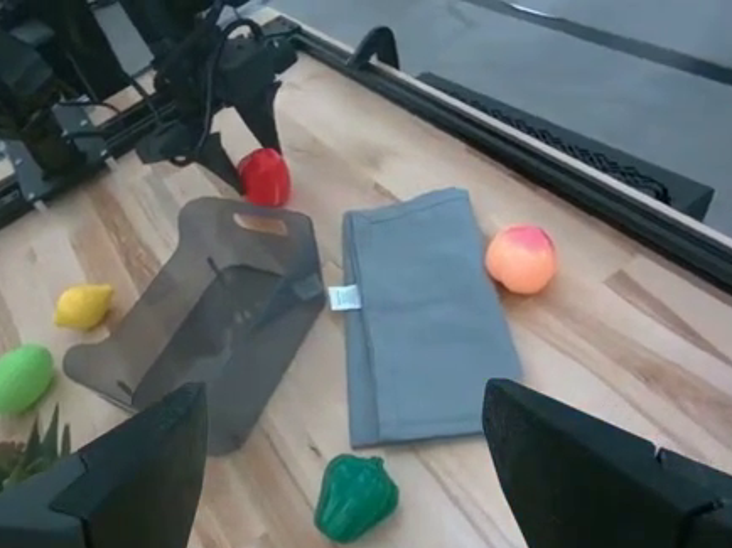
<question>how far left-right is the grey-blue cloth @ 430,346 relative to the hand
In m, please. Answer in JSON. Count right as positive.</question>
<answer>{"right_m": 0.091}</answer>
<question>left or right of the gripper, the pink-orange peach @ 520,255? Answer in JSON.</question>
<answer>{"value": "right"}</answer>
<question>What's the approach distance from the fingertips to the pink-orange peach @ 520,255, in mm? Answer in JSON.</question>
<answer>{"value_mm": 297}</answer>
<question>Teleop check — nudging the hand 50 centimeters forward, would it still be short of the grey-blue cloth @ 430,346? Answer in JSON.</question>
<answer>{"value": false}</answer>
